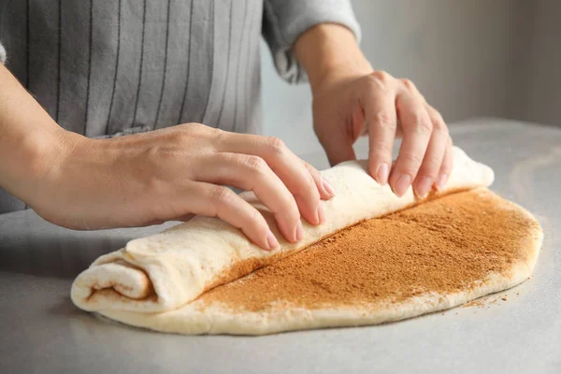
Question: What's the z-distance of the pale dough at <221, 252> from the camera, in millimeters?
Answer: 674 millimeters

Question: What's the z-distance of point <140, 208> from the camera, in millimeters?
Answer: 688 millimeters

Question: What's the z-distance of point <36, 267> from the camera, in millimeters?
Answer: 720 millimeters

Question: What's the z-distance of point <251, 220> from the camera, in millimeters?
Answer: 683 millimeters

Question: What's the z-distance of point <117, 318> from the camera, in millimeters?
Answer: 643 millimeters

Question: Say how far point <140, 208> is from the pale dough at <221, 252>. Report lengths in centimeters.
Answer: 6.4 centimeters

